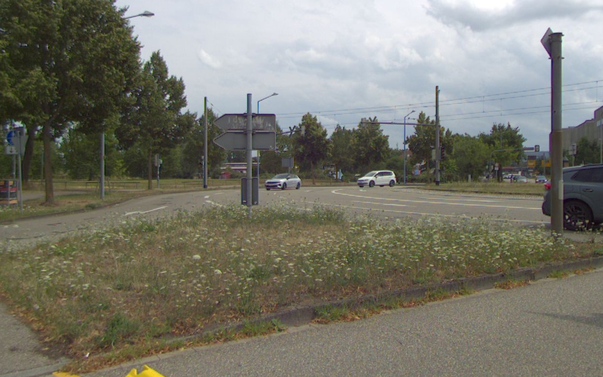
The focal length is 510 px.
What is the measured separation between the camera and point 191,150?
65.3 m

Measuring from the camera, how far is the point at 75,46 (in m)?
21.8

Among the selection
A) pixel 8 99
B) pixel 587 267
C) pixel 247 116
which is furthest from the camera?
pixel 8 99

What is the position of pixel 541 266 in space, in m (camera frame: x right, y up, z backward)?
(3.36, -1.04, -7.33)

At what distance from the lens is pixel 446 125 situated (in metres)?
76.9

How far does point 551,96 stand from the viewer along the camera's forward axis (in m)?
9.27

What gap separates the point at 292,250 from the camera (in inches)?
294

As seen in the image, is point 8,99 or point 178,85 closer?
point 8,99

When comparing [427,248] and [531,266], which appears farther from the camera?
[427,248]

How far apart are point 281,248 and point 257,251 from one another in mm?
745

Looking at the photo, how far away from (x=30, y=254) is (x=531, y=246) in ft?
25.7

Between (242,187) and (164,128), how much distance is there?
31.3m

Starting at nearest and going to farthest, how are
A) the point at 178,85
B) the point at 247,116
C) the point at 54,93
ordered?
the point at 247,116, the point at 54,93, the point at 178,85

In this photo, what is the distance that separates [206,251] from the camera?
824 cm

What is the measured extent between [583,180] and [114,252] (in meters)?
10.8

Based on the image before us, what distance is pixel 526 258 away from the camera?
7.34m

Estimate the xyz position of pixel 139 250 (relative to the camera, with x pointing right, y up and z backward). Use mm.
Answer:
(-2594, -943, -8155)

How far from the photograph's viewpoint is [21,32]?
67.0 feet

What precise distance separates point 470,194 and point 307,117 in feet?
143

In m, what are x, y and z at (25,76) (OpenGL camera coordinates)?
(-10.49, 4.08, -18.99)

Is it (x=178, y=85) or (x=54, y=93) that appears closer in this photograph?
(x=54, y=93)

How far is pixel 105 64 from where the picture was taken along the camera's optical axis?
2065 centimetres

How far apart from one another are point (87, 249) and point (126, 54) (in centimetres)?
1606
